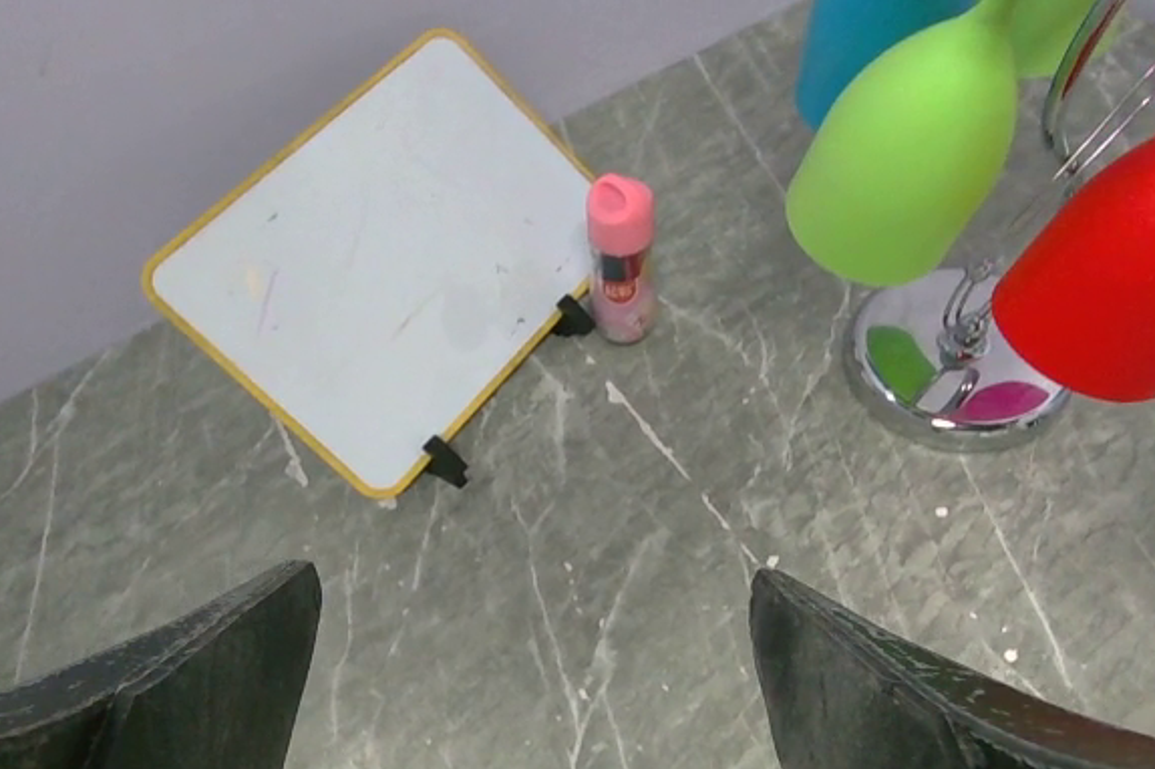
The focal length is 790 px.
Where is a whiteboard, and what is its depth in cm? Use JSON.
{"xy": [373, 282], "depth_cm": 53.4}
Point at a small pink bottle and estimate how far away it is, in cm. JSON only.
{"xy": [618, 202], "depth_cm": 48.1}
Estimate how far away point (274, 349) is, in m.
0.51
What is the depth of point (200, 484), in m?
0.58
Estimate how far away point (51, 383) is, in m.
0.64
